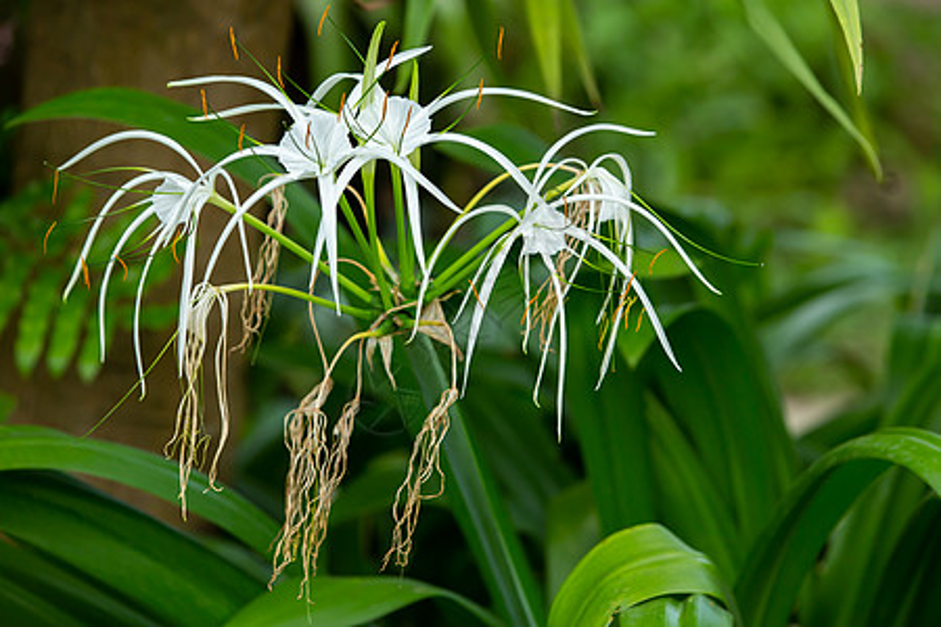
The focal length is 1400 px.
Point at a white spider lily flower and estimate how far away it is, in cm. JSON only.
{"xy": [166, 233], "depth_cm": 64.4}
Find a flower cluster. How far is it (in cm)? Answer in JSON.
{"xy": [406, 287], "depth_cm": 67.7}
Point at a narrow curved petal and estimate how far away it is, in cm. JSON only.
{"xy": [500, 93], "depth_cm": 66.9}
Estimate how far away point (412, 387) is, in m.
0.76
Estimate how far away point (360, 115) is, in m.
0.64
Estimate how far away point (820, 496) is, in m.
0.84
